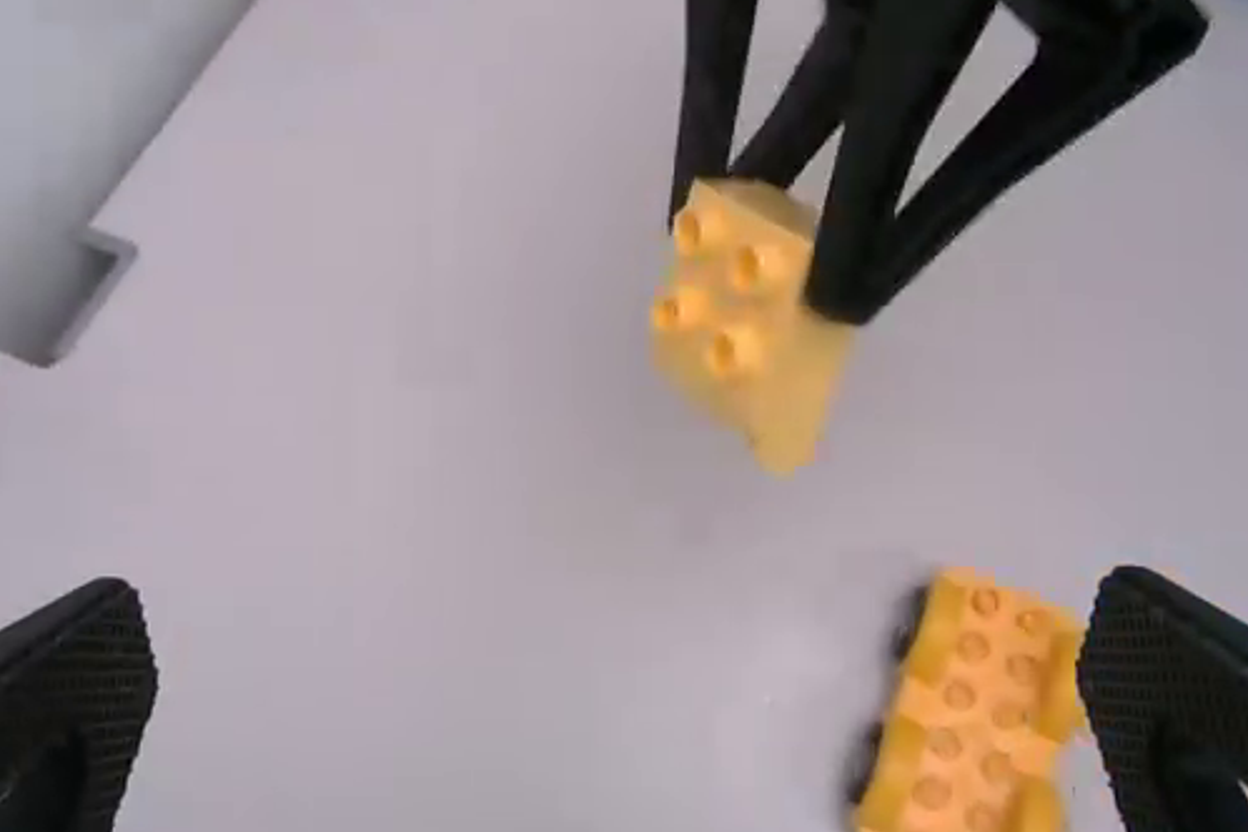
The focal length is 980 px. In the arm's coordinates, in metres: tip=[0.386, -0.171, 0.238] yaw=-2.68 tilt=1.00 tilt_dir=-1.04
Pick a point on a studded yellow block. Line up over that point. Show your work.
Studded yellow block: at (740, 342)
Going straight down, the gripper lands at: (710, 787)
Error right in the image ≈ 0.015 m
Error up in the image ≈ 0.056 m
Image right, in the arm's axes = (cos(yaw), sin(yaw)) = (cos(-2.68), sin(-2.68)) = (-0.895, -0.445)
Image up, in the arm's axes = (-sin(yaw), cos(yaw)) = (0.445, -0.895)
Move = error right * image right + error up * image up = 0.015 * (-0.895, -0.445) + 0.056 * (0.445, -0.895) = (0.011, -0.057) m
Target = tip + move = (0.386, -0.171) + (0.011, -0.057) = (0.397, -0.228) m
Length of the move = sqrt(0.011^2 + (-0.057)^2) = 0.058 m
Lined up already (within 0.02 m)? 0.058 >= 0.02, so no
